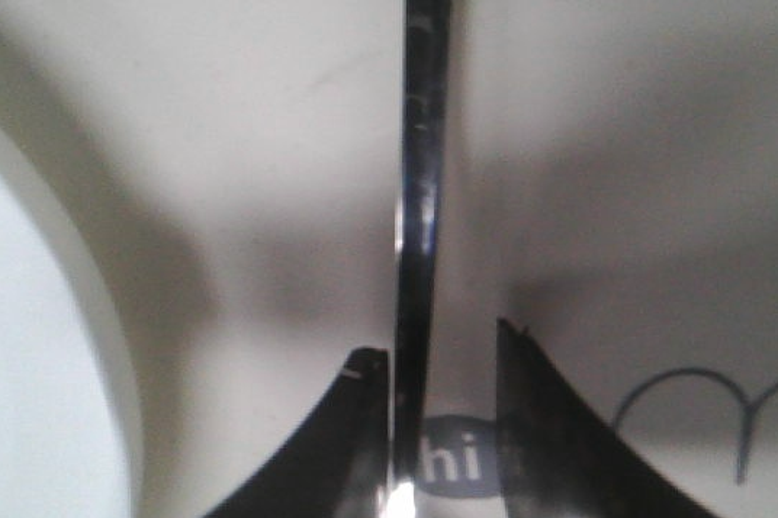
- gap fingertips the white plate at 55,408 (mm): 79
